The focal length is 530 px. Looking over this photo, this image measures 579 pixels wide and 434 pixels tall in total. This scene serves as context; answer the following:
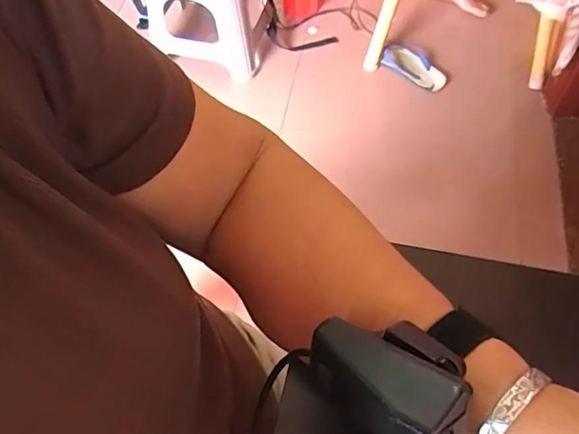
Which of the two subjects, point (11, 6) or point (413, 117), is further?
point (413, 117)

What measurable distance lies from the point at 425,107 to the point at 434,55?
297 mm

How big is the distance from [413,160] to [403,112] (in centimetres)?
15.7

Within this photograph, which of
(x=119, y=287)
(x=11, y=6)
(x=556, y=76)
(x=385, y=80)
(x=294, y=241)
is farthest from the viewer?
(x=385, y=80)

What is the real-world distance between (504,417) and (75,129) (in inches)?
8.00

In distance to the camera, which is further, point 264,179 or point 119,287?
point 264,179

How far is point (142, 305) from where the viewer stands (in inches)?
8.77

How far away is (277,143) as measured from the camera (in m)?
0.32

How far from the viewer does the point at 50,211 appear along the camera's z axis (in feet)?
0.63

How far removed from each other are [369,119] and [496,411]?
150.6 cm

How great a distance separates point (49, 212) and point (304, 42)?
1525mm

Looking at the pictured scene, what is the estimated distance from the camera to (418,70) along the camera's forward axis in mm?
1513

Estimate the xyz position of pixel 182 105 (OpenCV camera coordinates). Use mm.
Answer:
(-55, -57, 268)

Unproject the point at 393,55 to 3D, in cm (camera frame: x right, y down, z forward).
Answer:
(30.5, -47.6, 154.5)

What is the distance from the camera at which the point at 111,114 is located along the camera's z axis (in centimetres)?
21.4

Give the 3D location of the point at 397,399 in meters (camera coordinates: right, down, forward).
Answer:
(0.039, 0.066, 0.190)

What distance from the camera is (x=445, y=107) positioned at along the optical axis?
1508 millimetres

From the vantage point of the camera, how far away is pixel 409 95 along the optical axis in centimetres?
154.6

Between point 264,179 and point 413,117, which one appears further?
point 413,117

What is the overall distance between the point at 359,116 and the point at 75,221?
152.9 cm

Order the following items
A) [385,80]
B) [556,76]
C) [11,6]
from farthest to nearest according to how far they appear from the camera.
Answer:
[385,80]
[556,76]
[11,6]

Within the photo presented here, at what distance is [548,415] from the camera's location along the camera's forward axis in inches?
7.90

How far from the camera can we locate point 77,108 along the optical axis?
8.05 inches
